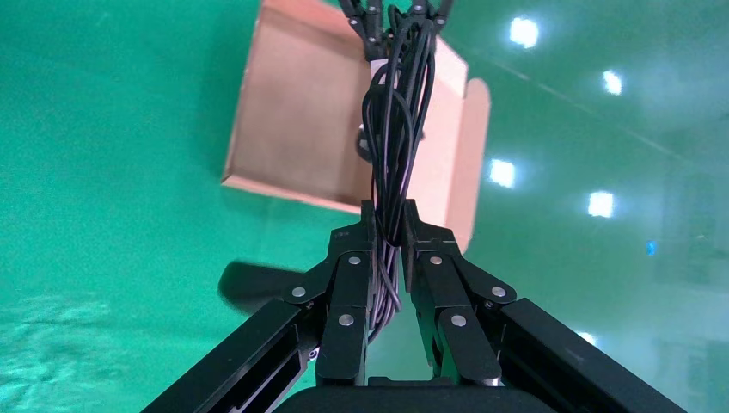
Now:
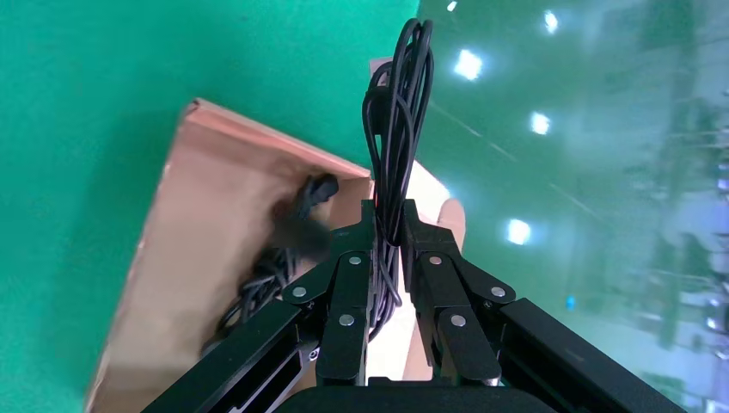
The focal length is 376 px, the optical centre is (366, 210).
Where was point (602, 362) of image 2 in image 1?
on the gripper
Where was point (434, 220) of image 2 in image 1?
[464, 106]
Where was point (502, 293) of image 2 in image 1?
on the gripper
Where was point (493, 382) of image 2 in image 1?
on the gripper
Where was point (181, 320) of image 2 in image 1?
[277, 153]
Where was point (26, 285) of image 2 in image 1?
[189, 116]
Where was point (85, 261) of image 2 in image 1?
[219, 106]
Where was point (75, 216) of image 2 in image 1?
[212, 77]
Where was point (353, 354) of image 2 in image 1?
on the gripper
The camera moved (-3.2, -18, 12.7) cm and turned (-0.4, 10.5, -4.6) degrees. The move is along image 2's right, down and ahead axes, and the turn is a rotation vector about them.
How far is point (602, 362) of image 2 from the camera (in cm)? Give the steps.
Same point in image 1: it moves with the camera, so can't triangulate
Depth by eye ≈ 7.7 cm
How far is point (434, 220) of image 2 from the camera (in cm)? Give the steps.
Same point in image 1: (464, 106)
Lens distortion: small
Corrected for the turn = (464, 106) rotated by (0.4, -10.5, 4.6) degrees = (401, 112)
Disparity in y = 112 - 220 = -108 px
Pixels from centre = 112 - 210 = -98 px
Depth = (focal length × move down - pixels from centre × move ahead) / disparity = (376 × (-18) - (-98) × 12.7) / (-108) = (-6768 - (-1244.6)) / (-108) = -5523.4 / (-108) = 51.1 cm
